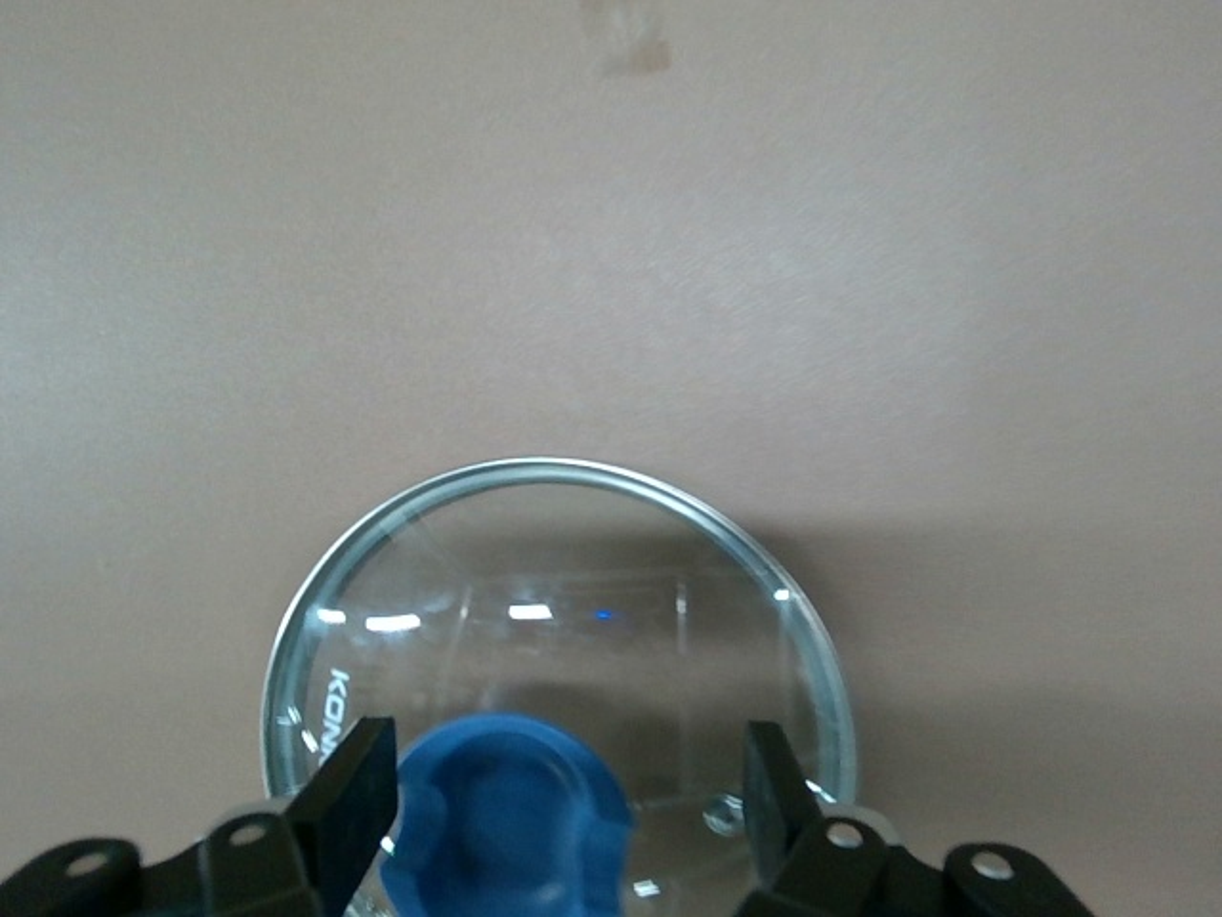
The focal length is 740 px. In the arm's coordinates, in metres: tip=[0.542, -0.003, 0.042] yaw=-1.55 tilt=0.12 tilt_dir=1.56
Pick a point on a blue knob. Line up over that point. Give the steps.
Blue knob: at (508, 812)
Spot straight below the gripper: (577, 730)
Offset right in the picture ≈ -0.016 m
Offset up in the picture ≈ -0.019 m
Picture right, in the arm's axes = (cos(yaw), sin(yaw)) = (cos(-1.55), sin(-1.55)) = (0.021, -1.000)
Picture up, in the arm's axes = (-sin(yaw), cos(yaw)) = (1.000, 0.021)
Move = offset right · picture right + offset up · picture up = -0.016 · (0.021, -1.000) + (-0.019) · (1.000, 0.021) = (-0.019, 0.016) m
Target = tip + move = (0.542, -0.003) + (-0.019, 0.016) = (0.523, 0.013) m
Length of the move = √((-0.019)² + 0.016²) = 0.025 m
Lined up before the move (within 0.02 m)? 0.025 ≥ 0.02, so no
